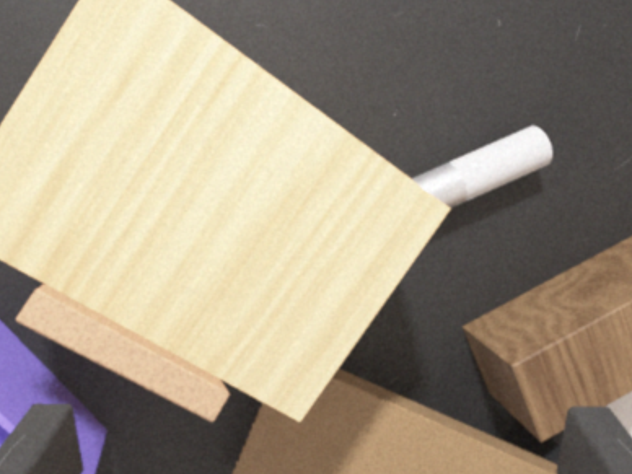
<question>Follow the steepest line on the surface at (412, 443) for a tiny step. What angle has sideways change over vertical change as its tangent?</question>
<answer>72 deg</answer>
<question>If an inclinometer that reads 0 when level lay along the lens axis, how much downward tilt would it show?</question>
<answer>73 deg</answer>
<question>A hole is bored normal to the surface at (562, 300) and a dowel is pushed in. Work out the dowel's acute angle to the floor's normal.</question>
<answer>90 deg</answer>
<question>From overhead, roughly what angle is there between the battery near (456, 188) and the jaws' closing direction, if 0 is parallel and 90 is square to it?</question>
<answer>22 deg</answer>
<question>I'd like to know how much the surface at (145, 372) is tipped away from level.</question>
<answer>13 deg</answer>
